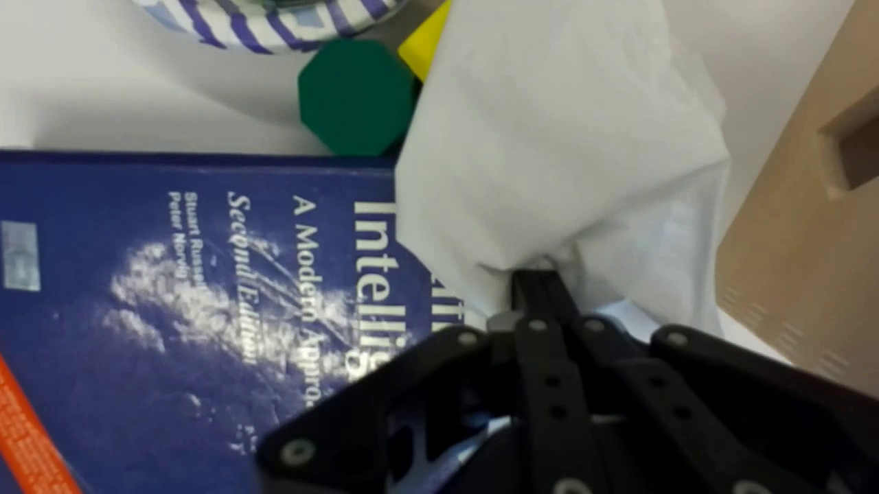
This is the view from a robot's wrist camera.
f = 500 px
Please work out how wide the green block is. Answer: 0.038 metres
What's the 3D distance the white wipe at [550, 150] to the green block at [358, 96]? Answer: 0.064 metres
